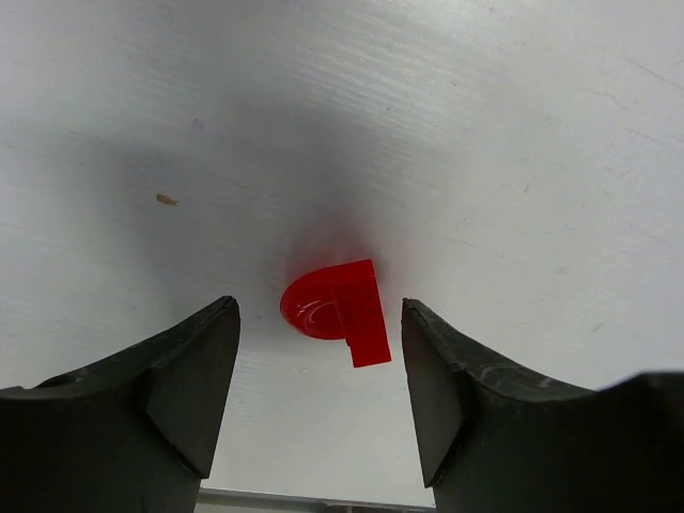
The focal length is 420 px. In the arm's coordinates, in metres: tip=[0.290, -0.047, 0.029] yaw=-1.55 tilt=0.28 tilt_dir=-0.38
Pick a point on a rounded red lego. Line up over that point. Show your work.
Rounded red lego: at (337, 305)
Where the gripper would land: (318, 304)
Offset right in the picture ≈ 0.006 m
Offset up in the picture ≈ 0.004 m
Picture right, in the arm's axes = (cos(yaw), sin(yaw)) = (cos(-1.55), sin(-1.55)) = (0.021, -1.000)
Picture up, in the arm's axes = (-sin(yaw), cos(yaw)) = (1.000, 0.021)
Move = offset right × picture right + offset up × picture up = 0.006 × (0.021, -1.000) + 0.004 × (1.000, 0.021) = (0.004, -0.006) m
Target = tip + move = (0.290, -0.047) + (0.004, -0.006) = (0.294, -0.053) m
Distance to move = √(0.004² + (-0.006)²) = 0.007 m
Lined up before moving (within 0.02 m)? 0.007 < 0.02, so yes
